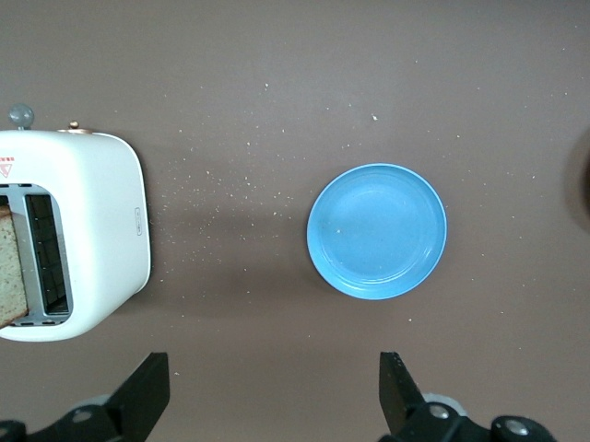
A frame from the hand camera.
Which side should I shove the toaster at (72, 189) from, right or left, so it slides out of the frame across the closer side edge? Right
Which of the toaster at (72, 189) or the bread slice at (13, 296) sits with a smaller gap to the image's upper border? The toaster
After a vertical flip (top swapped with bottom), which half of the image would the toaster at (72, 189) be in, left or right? Left
